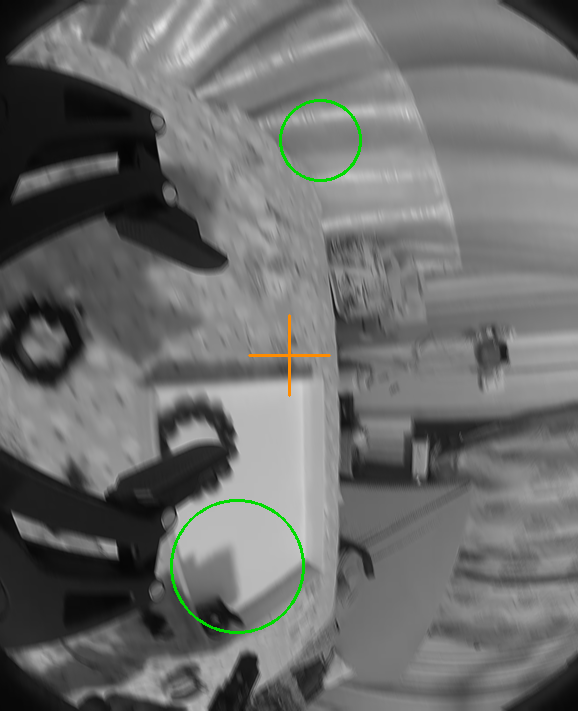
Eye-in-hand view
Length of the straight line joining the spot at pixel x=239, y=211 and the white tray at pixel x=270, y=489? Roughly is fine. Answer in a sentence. The spot at pixel x=239, y=211 and the white tray at pixel x=270, y=489 sit about 33 centimeters from each other.
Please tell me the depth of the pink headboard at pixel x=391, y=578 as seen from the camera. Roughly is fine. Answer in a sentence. Relative to the camera, the pink headboard at pixel x=391, y=578 sits at a depth of 85 centimeters.
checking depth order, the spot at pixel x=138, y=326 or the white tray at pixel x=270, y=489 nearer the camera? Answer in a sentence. Comparing how far the spot at pixel x=138, y=326 and the white tray at pixel x=270, y=489 are from the camera, the nearer is the spot at pixel x=138, y=326.
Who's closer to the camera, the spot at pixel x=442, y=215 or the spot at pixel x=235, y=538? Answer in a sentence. Comparing the spot at pixel x=442, y=215 and the spot at pixel x=235, y=538, the smaller distance from the camera belongs to the spot at pixel x=235, y=538.
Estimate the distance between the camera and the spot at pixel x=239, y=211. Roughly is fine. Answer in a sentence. Along the camera's viewing axis, the spot at pixel x=239, y=211 is 28 centimeters out.
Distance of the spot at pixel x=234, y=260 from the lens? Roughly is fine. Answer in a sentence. The spot at pixel x=234, y=260 is at a depth of 28 centimeters.
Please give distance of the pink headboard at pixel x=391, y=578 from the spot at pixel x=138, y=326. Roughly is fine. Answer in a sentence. The vector from the pink headboard at pixel x=391, y=578 to the spot at pixel x=138, y=326 has a length of 131 centimeters.
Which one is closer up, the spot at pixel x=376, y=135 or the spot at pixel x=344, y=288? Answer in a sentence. Weighing the spot at pixel x=376, y=135 against the spot at pixel x=344, y=288 for camera distance, the nearer is the spot at pixel x=376, y=135.
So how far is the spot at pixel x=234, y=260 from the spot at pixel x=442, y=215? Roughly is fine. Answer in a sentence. The spot at pixel x=234, y=260 and the spot at pixel x=442, y=215 sit about 41 centimeters from each other.
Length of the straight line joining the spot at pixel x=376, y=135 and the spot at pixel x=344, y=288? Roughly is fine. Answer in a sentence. The distance of the spot at pixel x=376, y=135 from the spot at pixel x=344, y=288 is about 39 centimeters.
